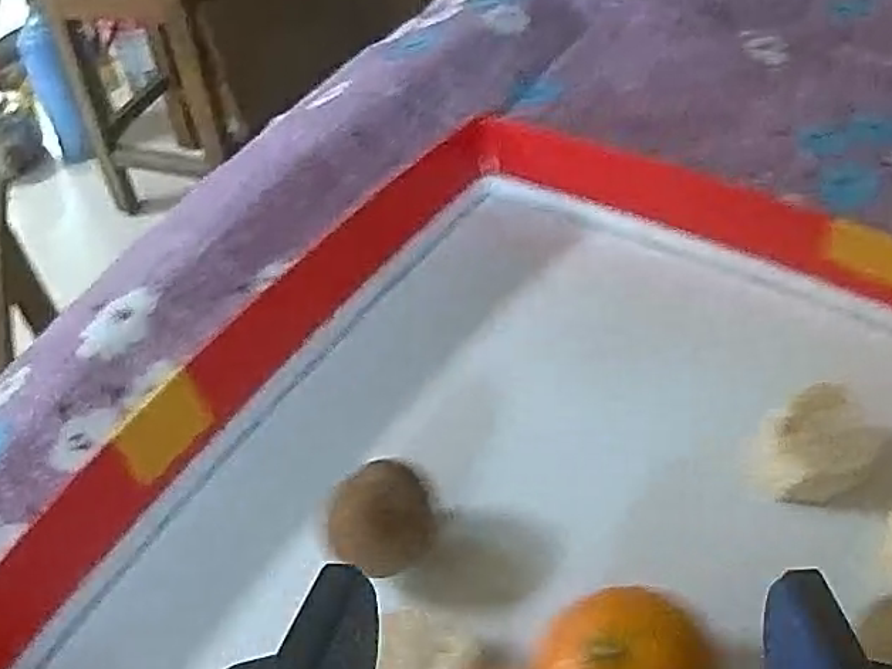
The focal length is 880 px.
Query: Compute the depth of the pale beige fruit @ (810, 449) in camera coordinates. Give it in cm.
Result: 18.5
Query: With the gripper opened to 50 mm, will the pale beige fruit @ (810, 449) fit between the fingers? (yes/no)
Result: yes
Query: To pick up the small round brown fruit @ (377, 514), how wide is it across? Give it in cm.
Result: 2.4
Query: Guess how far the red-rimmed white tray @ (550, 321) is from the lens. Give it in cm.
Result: 23.3
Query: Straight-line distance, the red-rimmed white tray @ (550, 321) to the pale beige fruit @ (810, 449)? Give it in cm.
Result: 8.1
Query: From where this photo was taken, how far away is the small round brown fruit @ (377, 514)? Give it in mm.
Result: 172
